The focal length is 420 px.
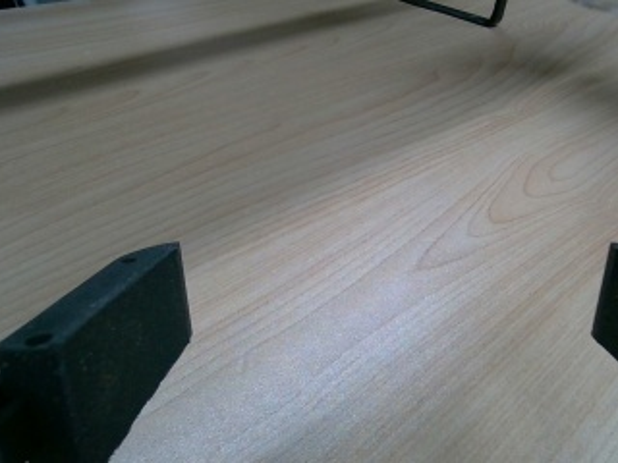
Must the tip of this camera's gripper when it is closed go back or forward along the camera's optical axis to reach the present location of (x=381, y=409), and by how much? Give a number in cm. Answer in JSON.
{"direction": "forward", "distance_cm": 4.1}

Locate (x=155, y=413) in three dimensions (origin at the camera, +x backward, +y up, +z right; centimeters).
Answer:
(-15.6, -6.6, -5.5)

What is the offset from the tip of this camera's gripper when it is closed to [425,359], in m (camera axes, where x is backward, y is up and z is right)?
(-0.056, -0.045, 0.028)

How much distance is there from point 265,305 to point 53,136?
218 mm

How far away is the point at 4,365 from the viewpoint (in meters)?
0.060

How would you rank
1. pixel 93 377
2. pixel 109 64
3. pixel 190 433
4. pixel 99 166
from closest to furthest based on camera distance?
pixel 93 377, pixel 190 433, pixel 99 166, pixel 109 64

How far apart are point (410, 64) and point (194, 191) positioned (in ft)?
0.878

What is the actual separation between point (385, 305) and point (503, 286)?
6.0cm

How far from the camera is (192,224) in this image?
23.3 centimetres

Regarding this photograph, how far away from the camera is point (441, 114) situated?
32.9 centimetres

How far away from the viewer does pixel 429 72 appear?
0.394 metres

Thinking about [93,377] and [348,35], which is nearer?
[93,377]

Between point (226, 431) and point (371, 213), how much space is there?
13.6 centimetres

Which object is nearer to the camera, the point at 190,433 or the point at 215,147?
the point at 190,433

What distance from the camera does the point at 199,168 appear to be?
0.273m

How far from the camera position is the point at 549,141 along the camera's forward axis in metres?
0.296

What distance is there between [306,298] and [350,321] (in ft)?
0.078

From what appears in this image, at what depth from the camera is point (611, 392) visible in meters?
0.154

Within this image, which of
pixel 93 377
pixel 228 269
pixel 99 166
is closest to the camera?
pixel 93 377

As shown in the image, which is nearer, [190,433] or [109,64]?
[190,433]

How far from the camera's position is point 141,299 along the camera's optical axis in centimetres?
8.0

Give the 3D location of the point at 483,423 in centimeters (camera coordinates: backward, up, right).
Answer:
(-14.8, -7.1, 6.4)

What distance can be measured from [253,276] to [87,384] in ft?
0.455

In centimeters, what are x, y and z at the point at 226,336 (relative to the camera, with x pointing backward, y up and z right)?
(-17.9, -4.4, -3.4)

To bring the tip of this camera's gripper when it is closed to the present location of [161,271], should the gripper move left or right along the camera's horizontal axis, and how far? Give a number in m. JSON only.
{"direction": "left", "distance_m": 0.049}

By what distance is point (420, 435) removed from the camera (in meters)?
0.146

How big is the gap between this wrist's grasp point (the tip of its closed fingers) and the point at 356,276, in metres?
0.091
